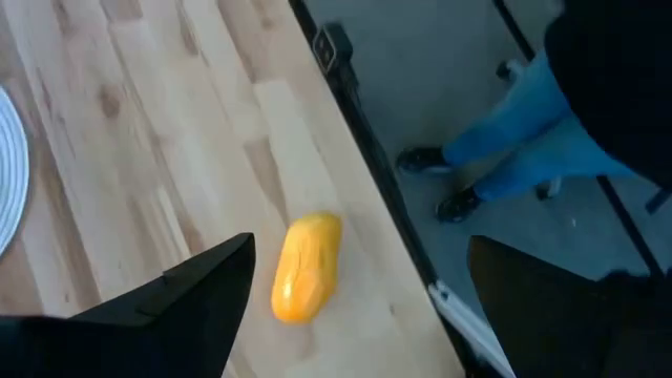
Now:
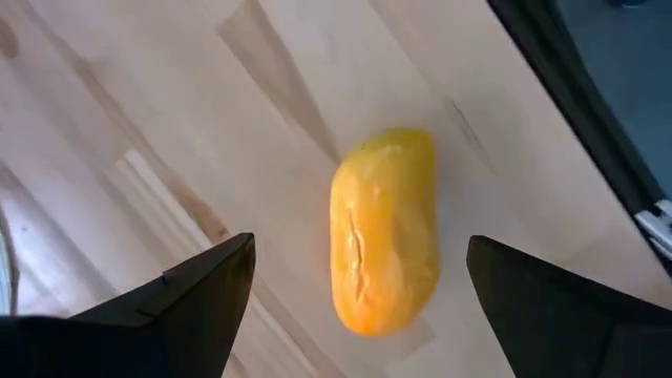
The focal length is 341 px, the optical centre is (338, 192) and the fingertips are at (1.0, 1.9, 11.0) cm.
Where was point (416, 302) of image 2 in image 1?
[316, 309]
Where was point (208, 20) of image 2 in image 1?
[240, 139]
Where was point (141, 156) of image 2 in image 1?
[166, 193]
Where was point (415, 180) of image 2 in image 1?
[331, 236]
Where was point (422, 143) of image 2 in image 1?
[337, 222]
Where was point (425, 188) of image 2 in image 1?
[334, 243]
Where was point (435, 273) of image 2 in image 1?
[331, 291]
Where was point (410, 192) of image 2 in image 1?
[328, 244]
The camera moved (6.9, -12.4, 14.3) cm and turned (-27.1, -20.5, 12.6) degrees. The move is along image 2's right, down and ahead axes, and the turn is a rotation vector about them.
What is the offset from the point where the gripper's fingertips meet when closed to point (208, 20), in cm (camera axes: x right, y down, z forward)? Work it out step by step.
Same point in image 1: (240, 139)
Lens distortion: small
With the camera's turn undone = (240, 139) rotated by (27.1, 20.5, -12.6) degrees = (329, -33)
Disparity in x = 329 - 208 = 121 px
Pixels from centre = 329 - 338 = -9 px
Depth = (focal length * move right - pixels from centre * move ahead) / disparity = (341 * 6.9 - (-9) * 14.3) / 121 = (2352.9 - (-128.7)) / 121 = 2481.6 / 121 = 20.5 cm
Right of the camera = (x - centre x) * depth / focal length = (208 - 338) * 20.5 / 341 = -7.8 cm
Down from the camera = (y - centre y) * depth / focal length = (20 - 192) * 20.5 / 341 = -10.3 cm
Offset = (right, down, depth) - fingertips = (-7.8, -10.3, 20.5) - (1.0, 1.9, 11.0) = (-8.8, -12.2, 9.5) cm
Is that point where the fingertips would close? no
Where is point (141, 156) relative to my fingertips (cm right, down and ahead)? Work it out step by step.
Same point in image 1: (166, 193)
Lens distortion: small
With the camera's turn undone = (166, 193) rotated by (27.1, 20.5, -12.6) degrees = (279, 54)
Disparity in x = 279 - 141 = 138 px
Pixels from centre = 279 - 338 = -59 px
Depth = (focal length * move right - pixels from centre * move ahead) / disparity = (341 * 6.9 - (-59) * 14.3) / 138 = (2352.9 - (-843.7)) / 138 = 3196.6 / 138 = 23.2 cm
Right of the camera: about -13.6 cm
Down from the camera: about -2.4 cm
Offset = (right, down, depth) - fingertips = (-13.6, -2.4, 23.2) - (1.0, 1.9, 11.0) = (-14.6, -4.3, 12.2) cm
Is that point where the fingertips would close? no
